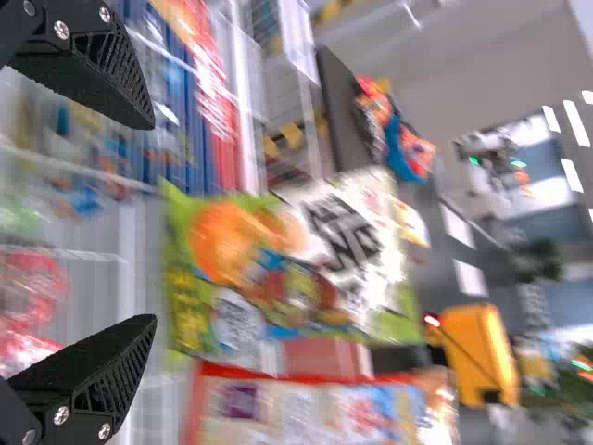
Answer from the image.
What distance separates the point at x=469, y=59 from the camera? 155.2cm.
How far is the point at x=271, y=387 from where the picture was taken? 29.1cm.
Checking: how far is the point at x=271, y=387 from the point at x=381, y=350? 271.5cm.
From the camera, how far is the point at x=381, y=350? 278.4cm.
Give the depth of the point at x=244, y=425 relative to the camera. 27.7cm.
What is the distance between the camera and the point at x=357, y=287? 29.4cm.
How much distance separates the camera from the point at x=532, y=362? 653.3cm.
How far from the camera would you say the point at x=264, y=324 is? 29.8cm.
